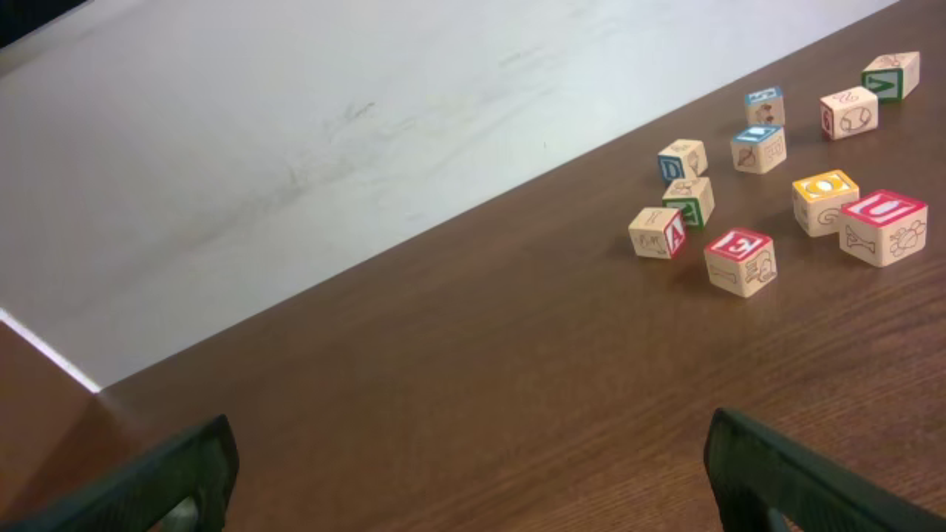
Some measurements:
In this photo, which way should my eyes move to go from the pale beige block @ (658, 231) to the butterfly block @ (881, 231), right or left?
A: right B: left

A

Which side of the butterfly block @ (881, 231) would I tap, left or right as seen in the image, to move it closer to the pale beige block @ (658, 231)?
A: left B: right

B

